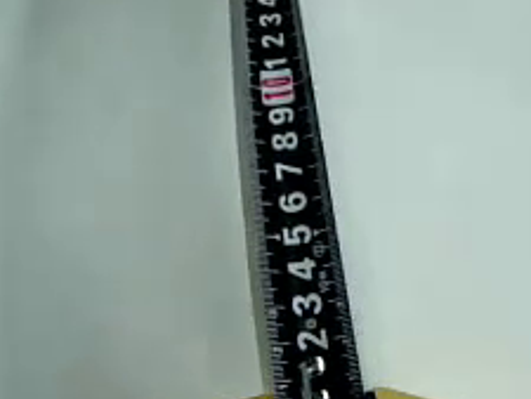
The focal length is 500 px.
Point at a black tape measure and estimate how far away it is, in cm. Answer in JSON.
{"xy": [291, 230], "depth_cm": 13.8}
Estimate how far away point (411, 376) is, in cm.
13.4
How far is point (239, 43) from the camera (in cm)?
16.9
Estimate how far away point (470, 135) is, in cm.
16.4
